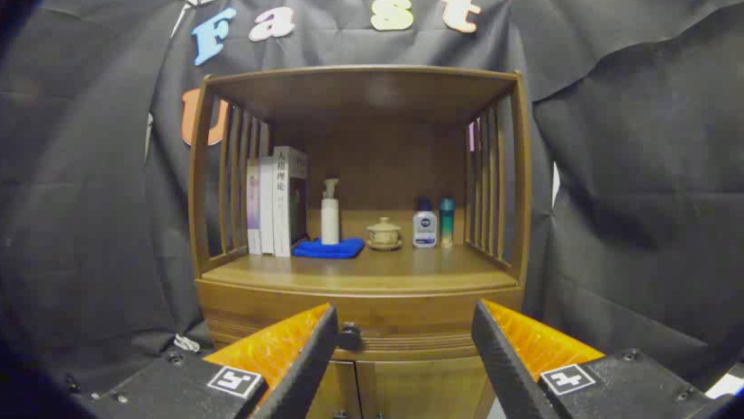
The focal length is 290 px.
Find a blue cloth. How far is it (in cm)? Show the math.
Location: (312, 250)
Endpoints: (294, 248), (362, 248)
Span in the image = 362 - 294 = 68 px
Actual span ≈ 15.3 cm
Distance from the camera = focal length × actual span / span in the image = 290 × 15.3 / 68 = 65.2 cm
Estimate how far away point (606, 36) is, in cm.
59.1
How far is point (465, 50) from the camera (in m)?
1.149
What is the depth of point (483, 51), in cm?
113.3
